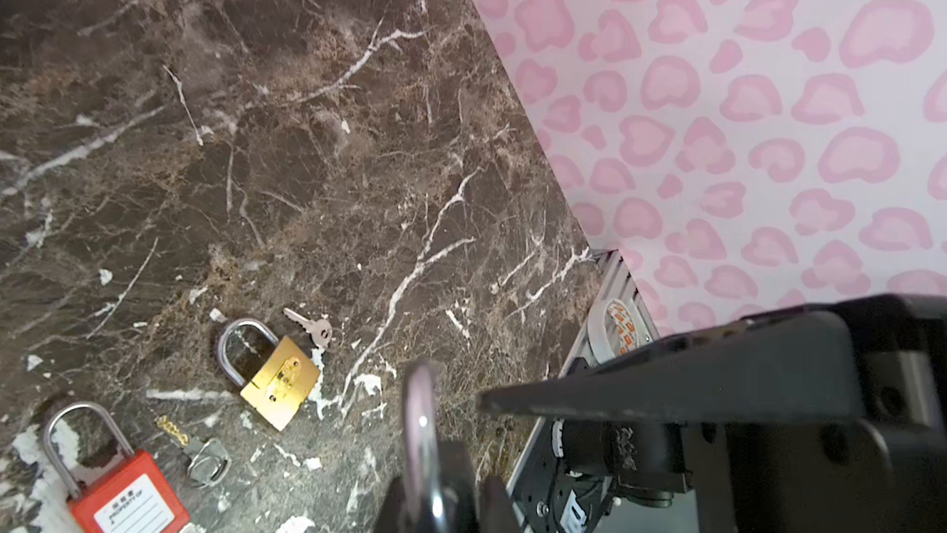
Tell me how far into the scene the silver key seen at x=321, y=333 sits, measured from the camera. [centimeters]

37.3

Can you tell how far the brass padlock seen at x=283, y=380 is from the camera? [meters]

0.328

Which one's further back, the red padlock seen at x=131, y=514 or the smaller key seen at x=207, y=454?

smaller key

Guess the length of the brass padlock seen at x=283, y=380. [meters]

0.071

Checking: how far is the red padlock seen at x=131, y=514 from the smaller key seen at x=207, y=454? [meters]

0.051

